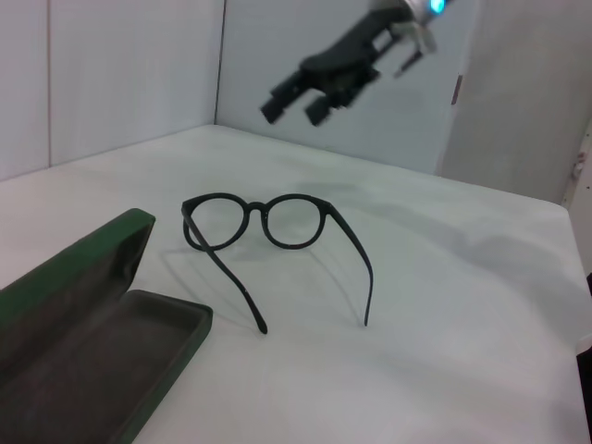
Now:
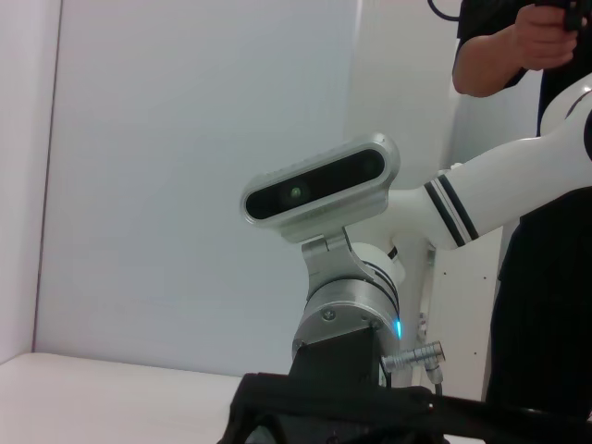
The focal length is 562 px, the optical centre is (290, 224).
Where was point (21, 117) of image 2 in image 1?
out of view
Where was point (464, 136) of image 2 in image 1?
out of view
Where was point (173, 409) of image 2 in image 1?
[312, 170]
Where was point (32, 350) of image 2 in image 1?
[214, 123]
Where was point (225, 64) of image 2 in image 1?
out of view
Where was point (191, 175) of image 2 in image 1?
out of view
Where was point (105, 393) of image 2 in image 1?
[264, 155]
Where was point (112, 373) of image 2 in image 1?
[270, 144]
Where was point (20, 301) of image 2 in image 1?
[206, 81]
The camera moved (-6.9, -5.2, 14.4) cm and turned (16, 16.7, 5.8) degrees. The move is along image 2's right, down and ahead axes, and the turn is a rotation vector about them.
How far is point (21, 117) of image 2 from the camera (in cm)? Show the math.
In image 1: out of view, so can't triangulate
Depth ≈ 70.5 cm
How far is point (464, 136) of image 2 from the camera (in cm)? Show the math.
In image 1: out of view, so can't triangulate
Depth ≈ 201.9 cm
